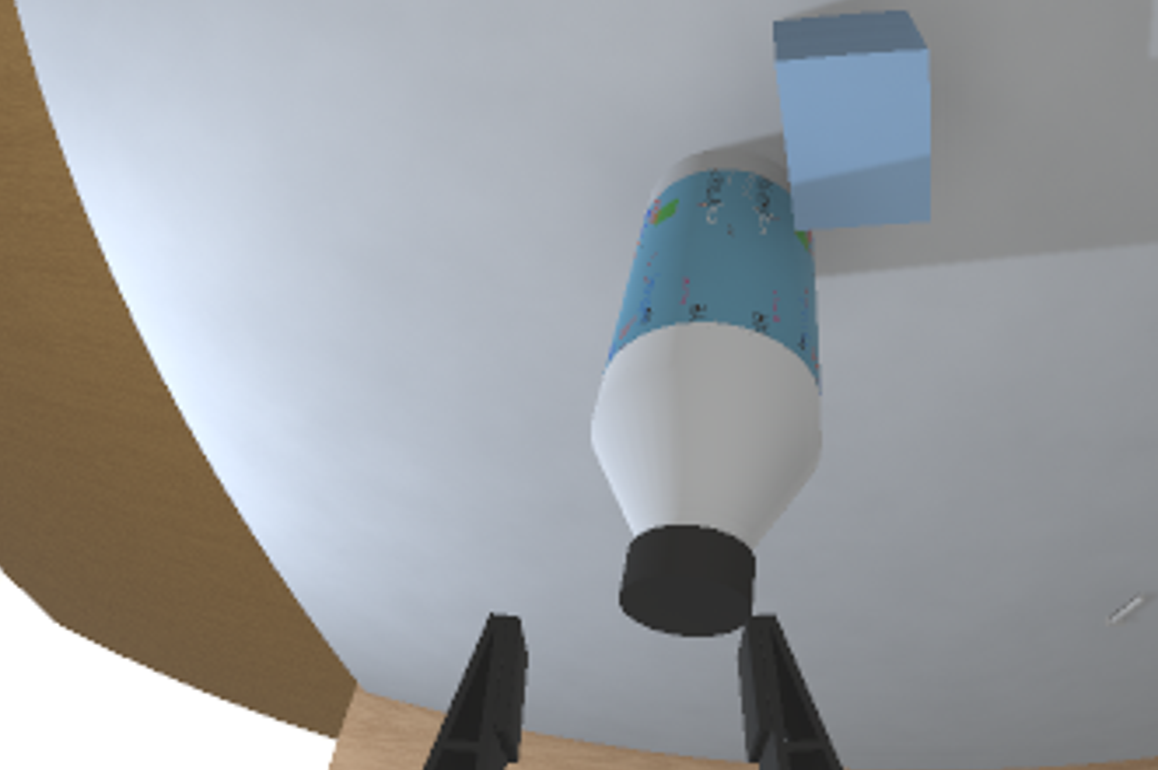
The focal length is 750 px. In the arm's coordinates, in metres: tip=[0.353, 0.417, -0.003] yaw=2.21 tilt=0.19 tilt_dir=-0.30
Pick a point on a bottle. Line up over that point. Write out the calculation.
Bottle: pixel (711, 390)
Where the gripper would land: (676, 374)
Offset right in the picture ≈ 0.009 m
Offset up in the picture ≈ 0.000 m
Picture right, in the arm's axes = (cos(yaw), sin(yaw)) = (cos(2.21), sin(2.21)) = (-0.597, 0.803)
Picture up, in the arm's axes = (-sin(yaw), cos(yaw)) = (-0.803, -0.597)
Move = offset right * picture right + offset up * picture up = 0.009 * (-0.597, 0.803) + 0.000 * (-0.803, -0.597) = (-0.005, 0.007) m
Target = tip + move = (0.353, 0.417) + (-0.005, 0.007) = (0.348, 0.424) m
Length of the move = sqrt((-0.005)^2 + 0.007^2) = 0.009 m
Lined up already (within 0.02 m)? 0.009 < 0.02, so yes
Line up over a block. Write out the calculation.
Block: pixel (855, 120)
Where the gripper would land: (676, 374)
Offset right in the picture ≈ 0.041 m
Offset up in the picture ≈ 0.035 m
Picture right, in the arm's axes = (cos(yaw), sin(yaw)) = (cos(2.21), sin(2.21)) = (-0.597, 0.803)
Picture up, in the arm's axes = (-sin(yaw), cos(yaw)) = (-0.803, -0.597)
Move = offset right * picture right + offset up * picture up = 0.041 * (-0.597, 0.803) + 0.035 * (-0.803, -0.597) = (-0.053, 0.012) m
Target = tip + move = (0.353, 0.417) + (-0.053, 0.012) = (0.300, 0.429) m
Length of the move = sqrt((-0.053)^2 + 0.012^2) = 0.054 m
Lined up already (within 0.02 m)? 0.054 >= 0.02, so no
